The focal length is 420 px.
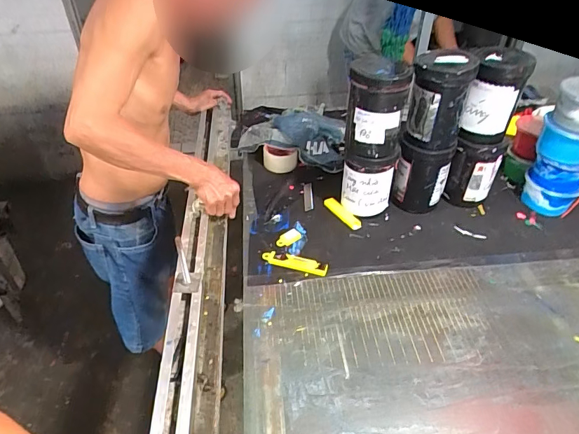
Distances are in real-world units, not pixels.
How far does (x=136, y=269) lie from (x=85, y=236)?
0.147 meters

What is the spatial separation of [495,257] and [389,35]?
0.974 meters

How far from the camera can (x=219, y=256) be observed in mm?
836

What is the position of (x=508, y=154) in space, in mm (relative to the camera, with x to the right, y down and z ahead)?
(580, -166, 1106)

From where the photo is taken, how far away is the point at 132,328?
1158 mm

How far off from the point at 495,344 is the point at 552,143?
511mm

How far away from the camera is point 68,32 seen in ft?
6.420

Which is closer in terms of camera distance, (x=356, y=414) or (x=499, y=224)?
(x=356, y=414)

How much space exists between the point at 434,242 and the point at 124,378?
117.1 cm

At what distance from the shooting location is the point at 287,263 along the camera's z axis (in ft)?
2.669

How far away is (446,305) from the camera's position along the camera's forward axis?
752 millimetres

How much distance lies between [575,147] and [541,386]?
1.806ft

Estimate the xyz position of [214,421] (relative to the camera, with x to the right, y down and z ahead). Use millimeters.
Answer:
(-105, 287, 581)

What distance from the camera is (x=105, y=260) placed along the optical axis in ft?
3.403

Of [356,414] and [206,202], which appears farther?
[206,202]

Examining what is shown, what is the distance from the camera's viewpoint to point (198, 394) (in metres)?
0.612

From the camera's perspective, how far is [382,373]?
2.112 feet

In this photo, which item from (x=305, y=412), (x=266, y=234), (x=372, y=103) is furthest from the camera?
(x=266, y=234)

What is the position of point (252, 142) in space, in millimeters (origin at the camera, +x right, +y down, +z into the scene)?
(-102, -206, 1151)

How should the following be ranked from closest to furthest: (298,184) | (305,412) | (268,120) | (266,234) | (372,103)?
(305,412), (372,103), (266,234), (298,184), (268,120)

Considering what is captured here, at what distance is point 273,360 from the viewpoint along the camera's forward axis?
2.166ft

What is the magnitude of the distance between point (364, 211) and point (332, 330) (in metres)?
0.318

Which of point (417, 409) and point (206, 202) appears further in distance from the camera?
point (206, 202)
